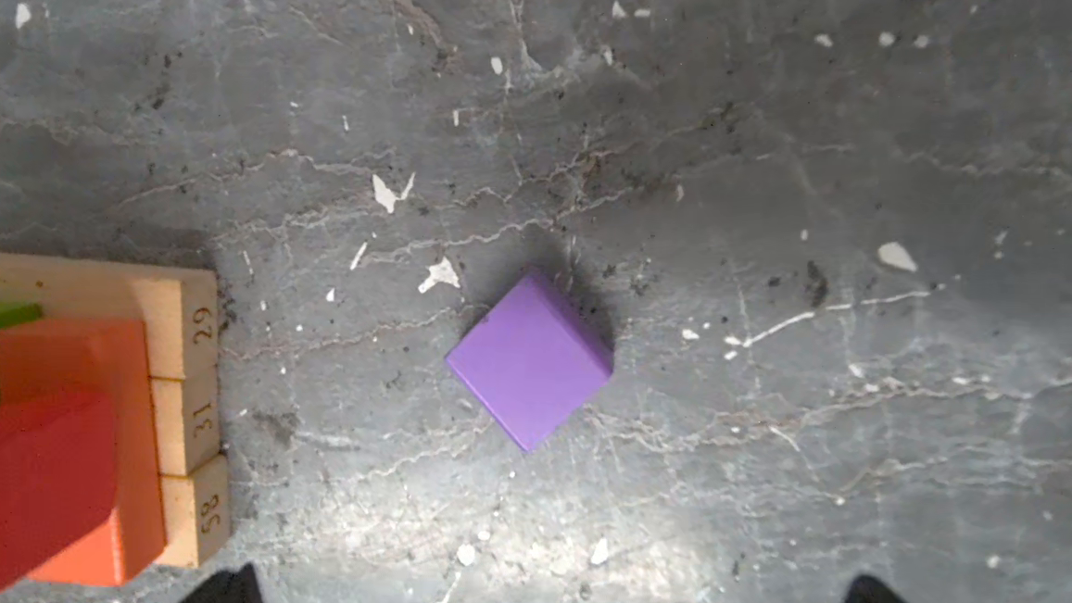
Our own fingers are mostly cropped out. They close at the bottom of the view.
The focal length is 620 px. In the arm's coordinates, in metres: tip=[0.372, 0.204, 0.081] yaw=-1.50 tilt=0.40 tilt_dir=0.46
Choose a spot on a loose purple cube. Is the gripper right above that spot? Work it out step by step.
Loose purple cube: pixel (530, 360)
Spot straight below the gripper: (582, 425)
Error right in the image ≈ -0.012 m
Error up in the image ≈ 0.021 m
Image right, in the arm's axes = (cos(yaw), sin(yaw)) = (cos(-1.50), sin(-1.50)) = (0.071, -0.997)
Image up, in the arm's axes = (-sin(yaw), cos(yaw)) = (0.997, 0.071)
Move = error right × image right + error up × image up = -0.012 × (0.071, -0.997) + 0.021 × (0.997, 0.071) = (0.020, 0.013) m
New position = tip + move = (0.372, 0.204) + (0.020, 0.013) = (0.392, 0.217) m
Length of the move = √(0.020² + 0.013²) = 0.024 m
Lined up (within 0.02 m)? 0.024 ≥ 0.02, so no
